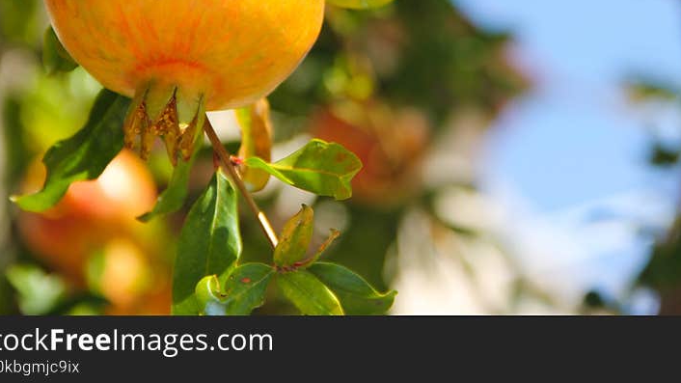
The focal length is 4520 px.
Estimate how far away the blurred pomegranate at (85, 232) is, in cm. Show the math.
Edge pixels: (122, 151), (122, 314)
Actual span ≈ 8.3 cm
Span in the image = 314 - 151 = 163 px
Depth = focal length * actual span / span in the image = 4520 * 8.3 / 163 = 230.2 cm
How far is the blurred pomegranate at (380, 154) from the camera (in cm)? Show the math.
Edge pixels: (310, 132), (430, 132)
Actual span ≈ 6.7 cm
Span in the image = 430 - 310 = 120 px
Depth = focal length * actual span / span in the image = 4520 * 6.7 / 120 = 252.4 cm
